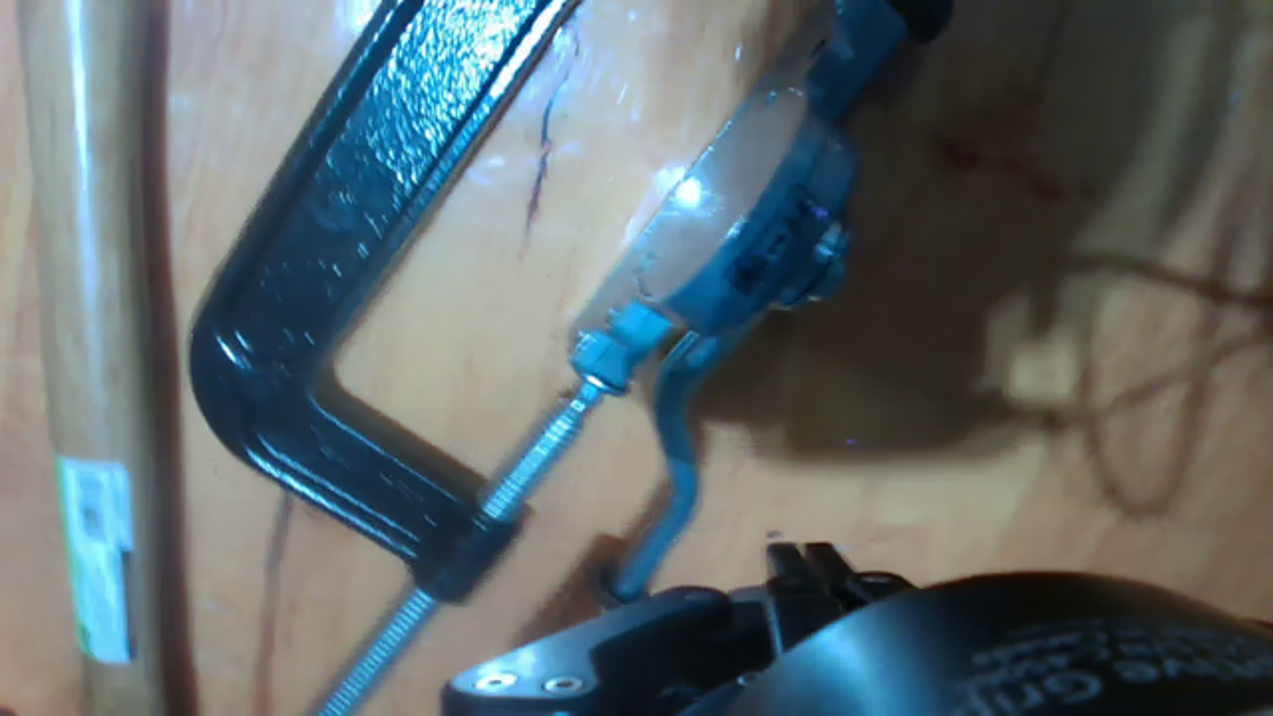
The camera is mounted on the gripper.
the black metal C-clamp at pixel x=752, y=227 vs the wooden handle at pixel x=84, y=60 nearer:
black metal C-clamp
